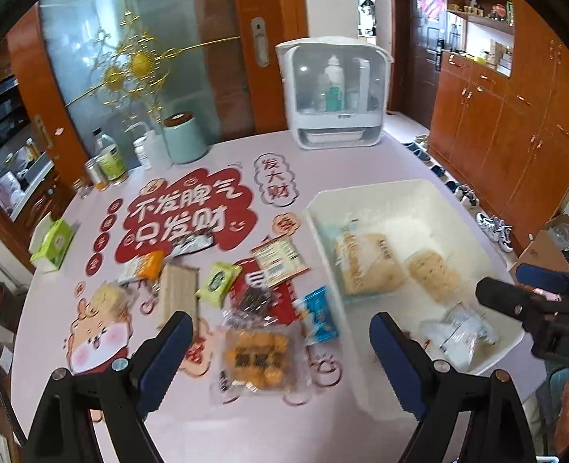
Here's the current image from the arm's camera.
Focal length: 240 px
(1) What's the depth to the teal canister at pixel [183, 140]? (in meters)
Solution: 0.584 meters.
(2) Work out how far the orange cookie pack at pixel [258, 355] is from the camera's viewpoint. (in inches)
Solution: 9.7 inches.
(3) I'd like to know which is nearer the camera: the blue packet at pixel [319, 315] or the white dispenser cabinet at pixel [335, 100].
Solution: The blue packet.
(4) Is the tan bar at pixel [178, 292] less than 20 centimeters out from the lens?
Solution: No.
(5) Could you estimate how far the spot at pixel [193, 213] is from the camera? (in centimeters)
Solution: 48.4 centimeters.
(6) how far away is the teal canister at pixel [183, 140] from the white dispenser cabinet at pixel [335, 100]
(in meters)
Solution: 0.408 meters.
